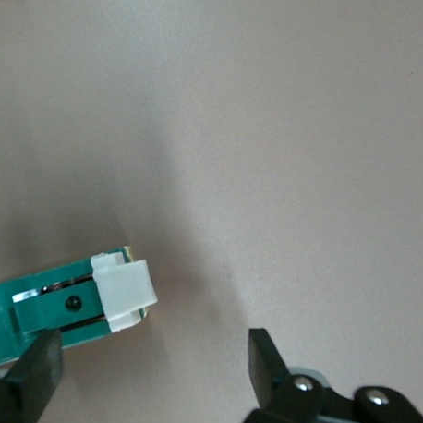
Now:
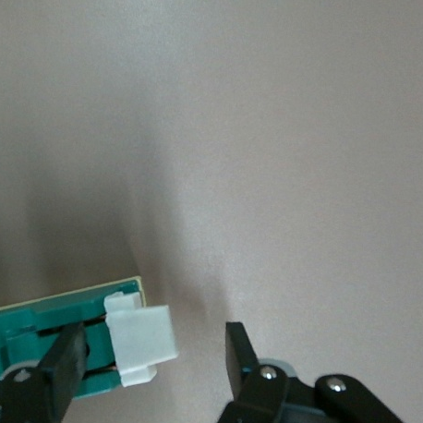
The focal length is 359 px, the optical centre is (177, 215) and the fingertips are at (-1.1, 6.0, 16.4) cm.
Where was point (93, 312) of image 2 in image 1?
[82, 270]
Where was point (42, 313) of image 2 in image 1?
[40, 274]
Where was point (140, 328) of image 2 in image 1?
[122, 280]
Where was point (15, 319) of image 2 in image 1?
[20, 284]
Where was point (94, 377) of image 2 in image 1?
[87, 326]
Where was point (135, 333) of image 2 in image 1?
[118, 285]
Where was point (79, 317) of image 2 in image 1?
[71, 275]
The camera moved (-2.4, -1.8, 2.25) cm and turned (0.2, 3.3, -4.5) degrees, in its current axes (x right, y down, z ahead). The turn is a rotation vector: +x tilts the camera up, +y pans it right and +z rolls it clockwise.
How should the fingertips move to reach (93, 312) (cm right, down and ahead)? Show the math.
In image 1: (82, 270)
Lens distortion: small
Corrected for the turn = (82, 270) rotated by (-0.2, -3.3, 4.5) degrees = (55, 264)
Disparity in y = 264 − 312 = -48 px
Pixels from centre = 264 − 215 = 49 px
Depth = (focal length × move down − pixels from centre × move ahead) ÷ disparity = (359 × (-1.8) − 49 × 2.25) ÷ (-48) = (-646.2 − 110.25) ÷ (-48) = -756.45 ÷ (-48) = 15.8 cm
Right of the camera = (x − centre x) × depth ÷ focal length = (93 − 177) × 15.8 ÷ 359 = -3.7 cm
Down from the camera = (y − centre y) × depth ÷ focal length = (312 − 215) × 15.8 ÷ 359 = 4.3 cm
Offset = (right, down, depth) − fingertips = (-3.7, 4.3, 15.8) − (-1.1, 6.0, 16.4) = (-2.6, -1.7, -0.6) cm
Would closing now pinch that exact spot? maybe
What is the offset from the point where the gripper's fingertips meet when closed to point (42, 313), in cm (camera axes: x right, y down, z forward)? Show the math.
In image 1: (40, 274)
Lens distortion: small
Corrected for the turn = (40, 274) rotated by (-0.2, -3.3, 4.5) degrees = (11, 265)
Disparity in y = 265 − 313 = -48 px
Pixels from centre = 265 − 215 = 50 px
Depth = (focal length × move down − pixels from centre × move ahead) ÷ disparity = (359 × (-1.8) − 50 × 2.25) ÷ (-48) = (-646.2 − 112.5) ÷ (-48) = -758.7 ÷ (-48) = 15.8 cm
Right of the camera = (x − centre x) × depth ÷ focal length = (42 − 177) × 15.8 ÷ 359 = -5.9 cm
Down from the camera = (y − centre y) × depth ÷ focal length = (313 − 215) × 15.8 ÷ 359 = 4.3 cm
Offset = (right, down, depth) − fingertips = (-5.9, 4.3, 15.8) − (-1.1, 6.0, 16.4) = (-4.8, -1.7, -0.6) cm
Would closing now pinch that exact spot? maybe
